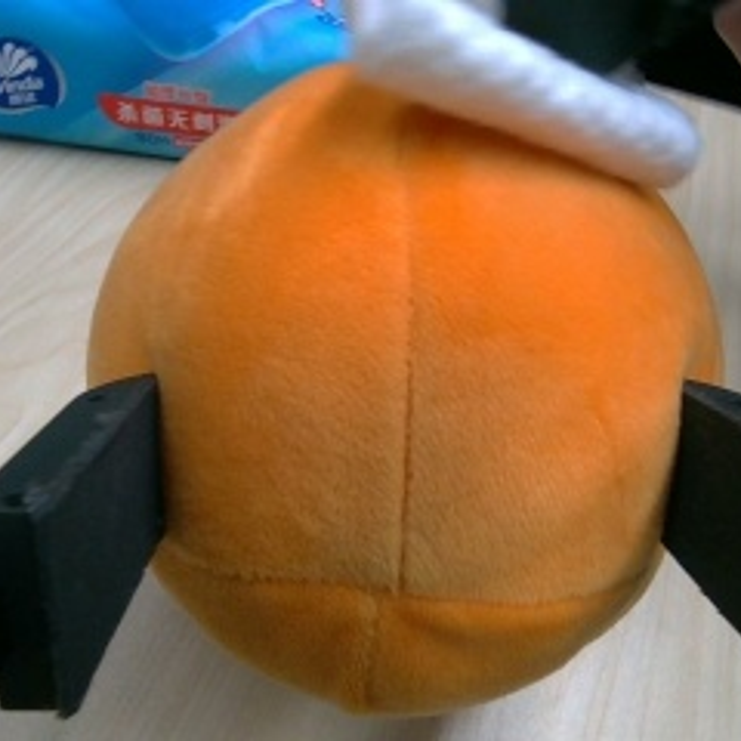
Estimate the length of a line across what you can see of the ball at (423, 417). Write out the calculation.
Physical size: about 8.1 cm
Opposite edges: (104, 289), (662, 514)
Size in pixels = sqrt((662 - 104)^2 + (514 - 289)^2) = 602 px
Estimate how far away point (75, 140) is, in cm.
27.4
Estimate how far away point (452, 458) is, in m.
0.07
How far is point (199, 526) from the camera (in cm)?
8.2
